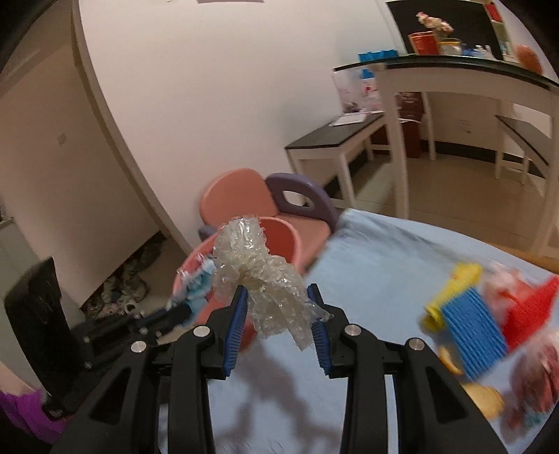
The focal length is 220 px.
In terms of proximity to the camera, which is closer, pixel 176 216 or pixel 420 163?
pixel 176 216

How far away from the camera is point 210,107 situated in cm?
70.3

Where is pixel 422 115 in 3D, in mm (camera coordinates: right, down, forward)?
(1057, -888, 1116)

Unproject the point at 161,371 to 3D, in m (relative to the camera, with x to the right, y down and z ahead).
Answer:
(-0.045, 0.052, 0.063)

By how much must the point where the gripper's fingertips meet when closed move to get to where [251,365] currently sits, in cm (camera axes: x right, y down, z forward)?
(-3.1, 10.6, 7.8)

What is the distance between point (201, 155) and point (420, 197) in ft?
3.848

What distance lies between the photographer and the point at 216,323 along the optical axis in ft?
0.285

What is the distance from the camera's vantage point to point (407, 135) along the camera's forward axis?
1305 mm

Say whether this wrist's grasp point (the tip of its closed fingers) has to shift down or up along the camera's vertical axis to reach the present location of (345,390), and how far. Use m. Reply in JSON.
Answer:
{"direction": "down", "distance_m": 0.110}

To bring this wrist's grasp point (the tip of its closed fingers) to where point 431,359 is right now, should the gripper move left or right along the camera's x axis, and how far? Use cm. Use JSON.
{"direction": "right", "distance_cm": 5.5}

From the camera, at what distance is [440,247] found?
8.63 inches

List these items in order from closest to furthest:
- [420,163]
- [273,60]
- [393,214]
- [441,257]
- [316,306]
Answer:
[316,306]
[441,257]
[273,60]
[393,214]
[420,163]

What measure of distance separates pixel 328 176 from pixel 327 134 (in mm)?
376

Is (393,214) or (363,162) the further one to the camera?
(363,162)

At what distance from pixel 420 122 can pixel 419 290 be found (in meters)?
1.597

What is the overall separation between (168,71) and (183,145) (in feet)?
1.045

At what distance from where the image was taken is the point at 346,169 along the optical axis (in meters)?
0.883

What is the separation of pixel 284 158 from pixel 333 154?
27.6 cm

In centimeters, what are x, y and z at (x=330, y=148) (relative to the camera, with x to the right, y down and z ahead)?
(22.1, -37.3, 83.1)

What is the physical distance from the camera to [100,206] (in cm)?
133.9

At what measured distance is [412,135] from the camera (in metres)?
1.284

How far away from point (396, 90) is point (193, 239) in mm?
884

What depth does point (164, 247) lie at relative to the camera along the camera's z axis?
169.9 centimetres

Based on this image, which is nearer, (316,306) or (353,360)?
(353,360)

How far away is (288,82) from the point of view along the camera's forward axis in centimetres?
91.6

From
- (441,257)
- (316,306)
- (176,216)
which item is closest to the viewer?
(316,306)

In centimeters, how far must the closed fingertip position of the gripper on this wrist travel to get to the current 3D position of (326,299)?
13.4
